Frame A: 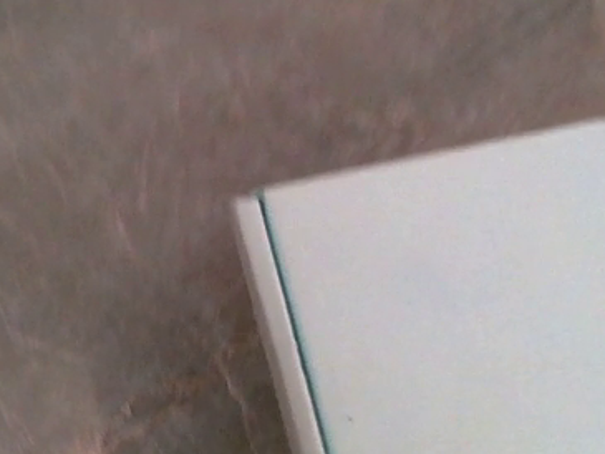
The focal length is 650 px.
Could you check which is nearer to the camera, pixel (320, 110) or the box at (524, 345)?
The box at (524, 345)
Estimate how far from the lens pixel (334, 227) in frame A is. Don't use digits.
One hundred seventy-seven millimetres
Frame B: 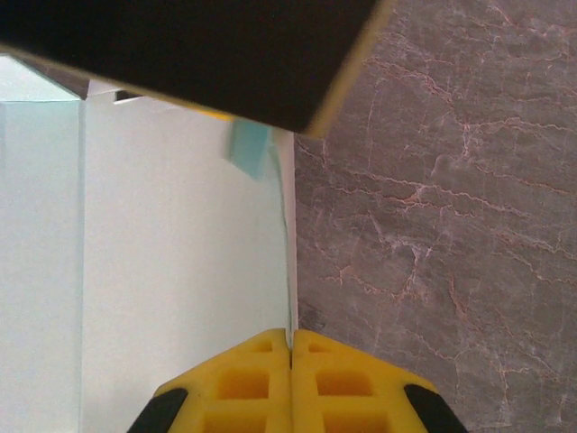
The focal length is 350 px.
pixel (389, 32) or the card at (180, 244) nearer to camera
The card at (180, 244)
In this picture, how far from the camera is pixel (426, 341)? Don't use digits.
One hundred seventy millimetres
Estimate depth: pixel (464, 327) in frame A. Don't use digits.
One hundred seventy-three millimetres
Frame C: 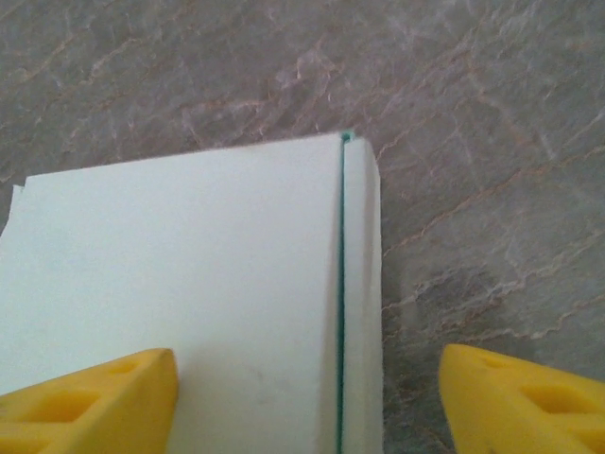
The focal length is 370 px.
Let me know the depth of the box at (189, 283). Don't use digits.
One hundred eight millimetres
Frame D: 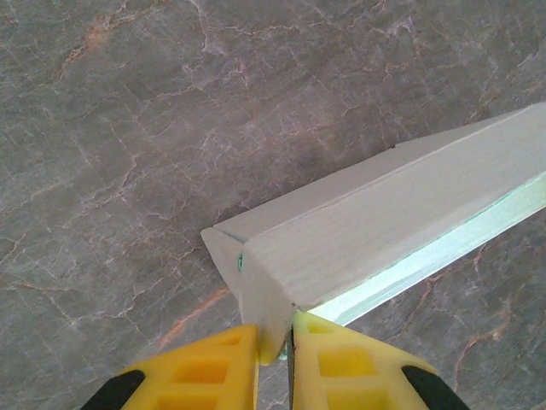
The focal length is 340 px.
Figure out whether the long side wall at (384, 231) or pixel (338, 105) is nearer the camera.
The long side wall at (384, 231)
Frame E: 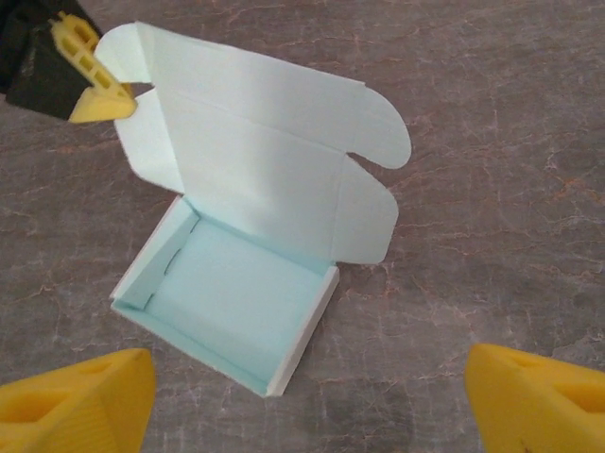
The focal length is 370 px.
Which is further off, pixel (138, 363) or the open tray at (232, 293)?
The open tray at (232, 293)
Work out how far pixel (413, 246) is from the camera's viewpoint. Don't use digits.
Three hundred fifteen millimetres
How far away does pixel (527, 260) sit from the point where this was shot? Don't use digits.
Two hundred ninety-seven millimetres
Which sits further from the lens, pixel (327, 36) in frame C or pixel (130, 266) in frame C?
Pixel (327, 36) in frame C
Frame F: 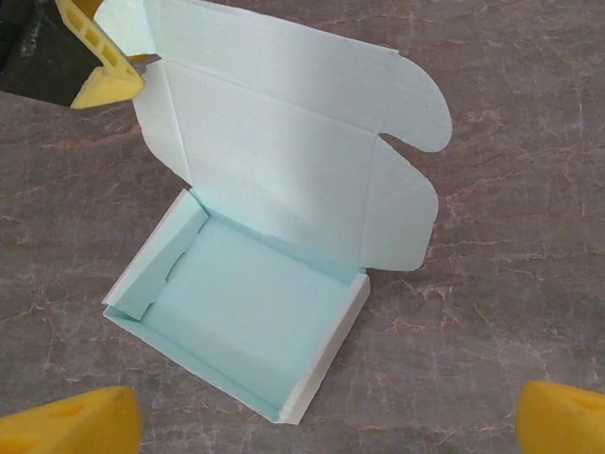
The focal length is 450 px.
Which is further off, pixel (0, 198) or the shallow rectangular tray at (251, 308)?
Pixel (0, 198)
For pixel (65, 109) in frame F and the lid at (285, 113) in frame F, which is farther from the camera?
Pixel (65, 109) in frame F
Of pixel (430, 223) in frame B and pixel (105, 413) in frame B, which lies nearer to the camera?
Pixel (105, 413) in frame B
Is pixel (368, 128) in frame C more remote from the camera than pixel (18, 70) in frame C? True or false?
False
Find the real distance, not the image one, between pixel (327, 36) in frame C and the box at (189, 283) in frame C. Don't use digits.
One hundred twenty-nine millimetres
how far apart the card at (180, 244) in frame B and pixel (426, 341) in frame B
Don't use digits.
One hundred twenty-five millimetres
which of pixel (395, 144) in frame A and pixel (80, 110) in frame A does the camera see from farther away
Pixel (395, 144) in frame A
